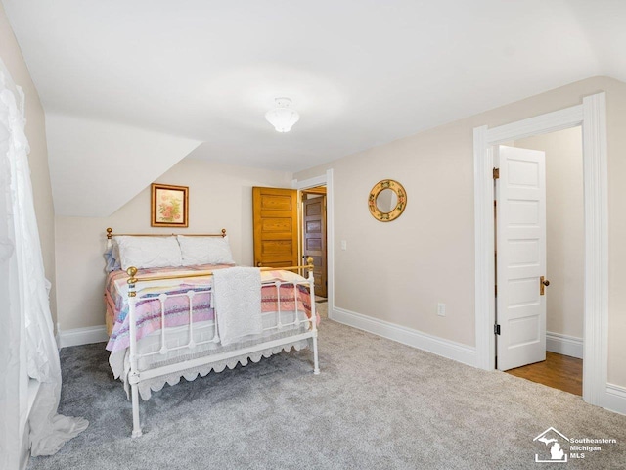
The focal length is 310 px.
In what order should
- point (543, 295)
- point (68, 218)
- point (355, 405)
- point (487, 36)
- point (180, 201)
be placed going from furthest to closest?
point (180, 201)
point (68, 218)
point (543, 295)
point (355, 405)
point (487, 36)

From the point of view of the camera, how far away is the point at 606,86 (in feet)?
6.71

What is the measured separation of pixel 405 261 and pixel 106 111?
10.6 ft

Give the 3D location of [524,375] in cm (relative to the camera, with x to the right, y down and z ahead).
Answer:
(184, 122, 265)

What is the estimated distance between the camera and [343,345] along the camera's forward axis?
336 cm

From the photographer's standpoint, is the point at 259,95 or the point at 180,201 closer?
the point at 259,95

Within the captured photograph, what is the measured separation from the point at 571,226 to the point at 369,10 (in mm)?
3025

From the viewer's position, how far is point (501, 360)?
2.71m

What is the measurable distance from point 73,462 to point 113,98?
7.97 feet

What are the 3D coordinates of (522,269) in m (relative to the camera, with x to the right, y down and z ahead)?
(1.93, 0.32, 2.81)

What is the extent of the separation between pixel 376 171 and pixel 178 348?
283cm

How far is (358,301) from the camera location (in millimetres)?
4027

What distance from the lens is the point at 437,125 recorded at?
3.06 metres

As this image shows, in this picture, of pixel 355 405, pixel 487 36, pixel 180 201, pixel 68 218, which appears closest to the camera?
pixel 487 36

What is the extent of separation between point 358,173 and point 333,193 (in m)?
0.55

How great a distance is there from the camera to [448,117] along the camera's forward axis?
284 centimetres

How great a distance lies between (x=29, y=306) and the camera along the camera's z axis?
5.39 feet

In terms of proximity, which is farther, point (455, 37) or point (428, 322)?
point (428, 322)

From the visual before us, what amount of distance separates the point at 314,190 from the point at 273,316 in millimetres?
3503

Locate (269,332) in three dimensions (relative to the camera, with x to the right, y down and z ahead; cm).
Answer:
(-36, 81, 256)

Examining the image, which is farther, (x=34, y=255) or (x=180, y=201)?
(x=180, y=201)

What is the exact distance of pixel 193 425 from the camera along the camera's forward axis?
6.43 ft

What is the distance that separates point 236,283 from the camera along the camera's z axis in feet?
7.50
